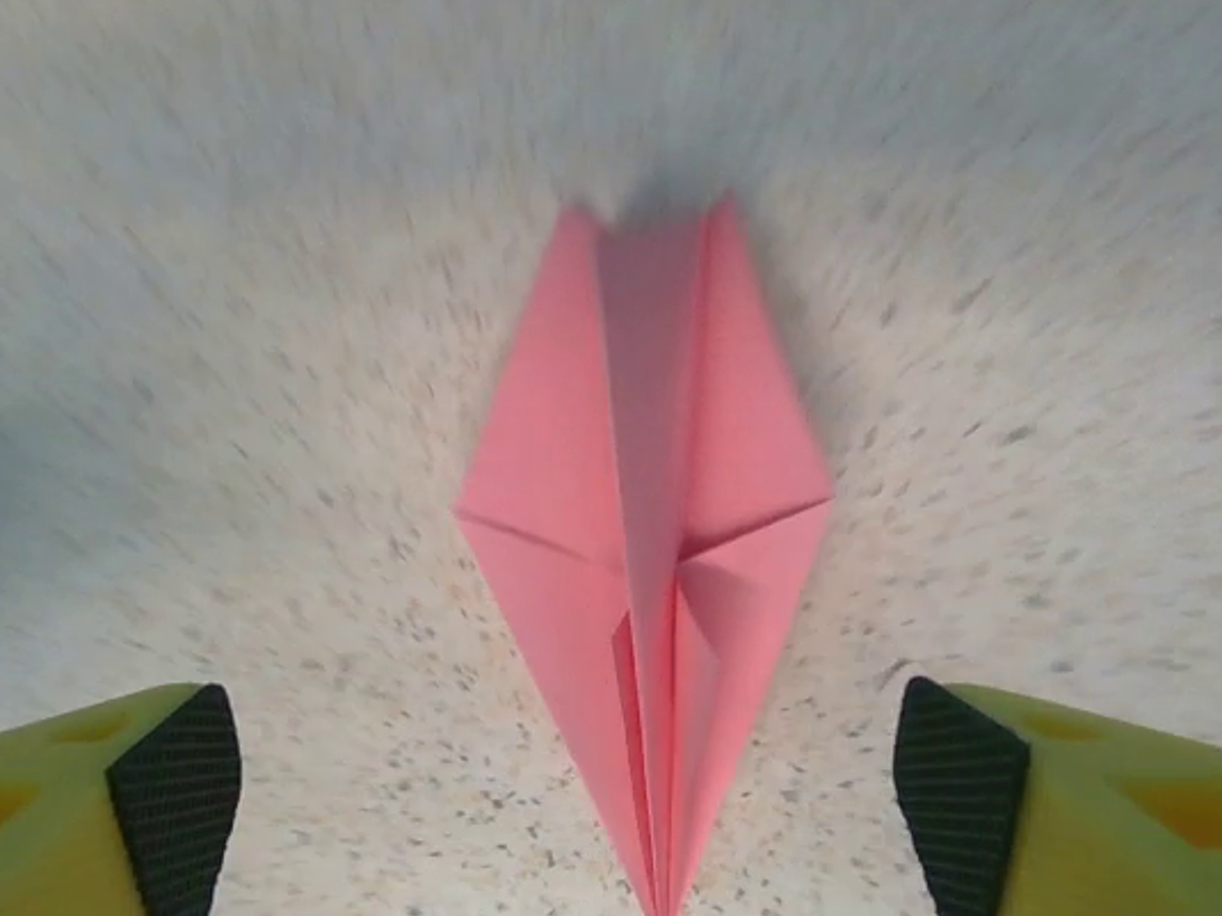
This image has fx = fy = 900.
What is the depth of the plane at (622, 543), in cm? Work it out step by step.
Actual size ≈ 10.1 cm
Edge pixels: (463, 487), (795, 604)
Size in the image = √((795 − 463)² + (604 − 487)²) = 352 px
Depth = focal length × actual size / size in the image = 900 × 10.1 / 352 = 25.8 cm
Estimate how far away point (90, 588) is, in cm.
30.1
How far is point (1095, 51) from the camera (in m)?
0.249
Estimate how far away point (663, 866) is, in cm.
24.0
